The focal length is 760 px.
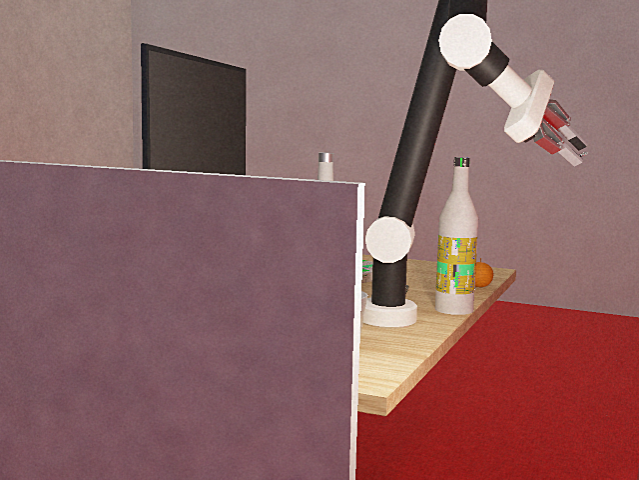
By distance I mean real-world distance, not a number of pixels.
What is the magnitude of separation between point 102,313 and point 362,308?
39.7 centimetres

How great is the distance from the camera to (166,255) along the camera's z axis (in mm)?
954

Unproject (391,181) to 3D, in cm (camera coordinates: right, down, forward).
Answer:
(12.9, -10.4, 135.2)

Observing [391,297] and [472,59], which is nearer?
[472,59]

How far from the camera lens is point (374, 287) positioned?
138.8 cm

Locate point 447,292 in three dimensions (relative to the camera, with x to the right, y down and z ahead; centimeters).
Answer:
(24.9, 10.2, 146.9)

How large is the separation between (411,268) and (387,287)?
560mm

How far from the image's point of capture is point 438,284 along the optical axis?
1485 millimetres

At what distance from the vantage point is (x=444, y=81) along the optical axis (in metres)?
1.304

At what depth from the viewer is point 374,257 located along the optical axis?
1355 mm

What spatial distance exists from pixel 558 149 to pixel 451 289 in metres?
0.353

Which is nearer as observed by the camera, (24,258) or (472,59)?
(24,258)

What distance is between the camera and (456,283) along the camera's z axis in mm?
1461

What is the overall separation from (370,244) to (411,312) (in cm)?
14.6

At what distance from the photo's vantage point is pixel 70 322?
1.032m

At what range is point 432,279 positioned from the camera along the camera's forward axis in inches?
70.57

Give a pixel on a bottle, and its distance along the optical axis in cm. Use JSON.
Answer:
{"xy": [457, 246], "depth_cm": 145.0}

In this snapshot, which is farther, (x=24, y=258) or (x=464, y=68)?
(x=464, y=68)
